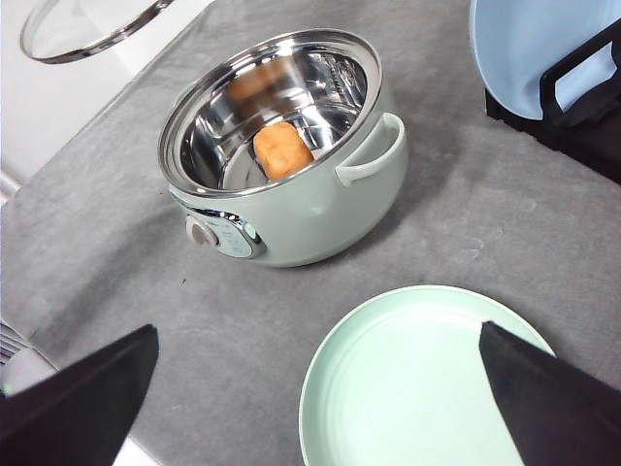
the green plate near (417, 380) ↔ the steamer near (292, 208) distance = 17.5cm
breadth of the steamer = 22.0cm
distant one of the green plate, the potato = The potato
